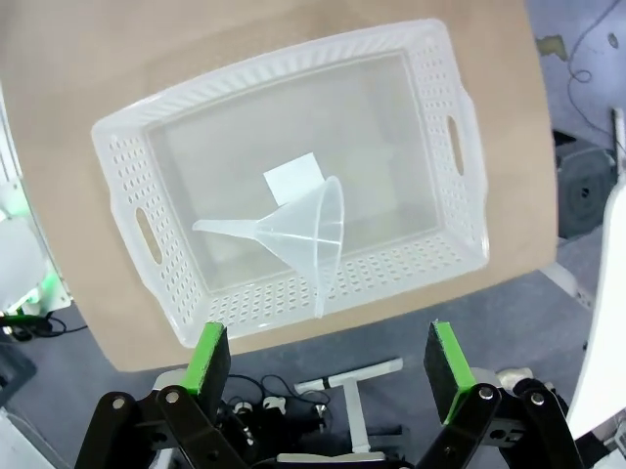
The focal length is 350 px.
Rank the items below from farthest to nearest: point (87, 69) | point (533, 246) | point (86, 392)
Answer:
1. point (86, 392)
2. point (533, 246)
3. point (87, 69)

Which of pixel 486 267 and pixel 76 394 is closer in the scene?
pixel 486 267

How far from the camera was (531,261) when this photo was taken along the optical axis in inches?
14.86

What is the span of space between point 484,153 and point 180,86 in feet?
0.964

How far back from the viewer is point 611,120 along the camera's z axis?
45.28 inches

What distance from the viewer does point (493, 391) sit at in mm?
88

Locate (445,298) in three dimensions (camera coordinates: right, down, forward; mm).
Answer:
(149, 64, 383)

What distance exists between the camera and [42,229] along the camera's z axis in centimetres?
33.1

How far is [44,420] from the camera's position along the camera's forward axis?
1.426m

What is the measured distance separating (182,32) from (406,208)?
0.279m

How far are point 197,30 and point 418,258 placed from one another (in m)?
0.301

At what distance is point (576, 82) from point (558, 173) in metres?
0.705

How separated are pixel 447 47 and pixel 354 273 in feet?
0.718

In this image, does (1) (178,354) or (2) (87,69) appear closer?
(2) (87,69)

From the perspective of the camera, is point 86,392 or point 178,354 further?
point 86,392

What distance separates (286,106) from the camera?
1.016 ft

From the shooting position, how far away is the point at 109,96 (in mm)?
292

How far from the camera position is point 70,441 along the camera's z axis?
4.876 ft

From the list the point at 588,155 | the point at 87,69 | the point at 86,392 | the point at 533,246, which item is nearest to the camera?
the point at 87,69

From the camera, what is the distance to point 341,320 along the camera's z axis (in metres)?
0.387

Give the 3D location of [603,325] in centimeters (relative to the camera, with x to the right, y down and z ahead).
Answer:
(47.6, 13.9, 43.9)

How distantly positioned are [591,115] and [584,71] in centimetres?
19.7

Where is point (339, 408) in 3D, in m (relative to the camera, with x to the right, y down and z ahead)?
(0.120, 0.779, 1.537)
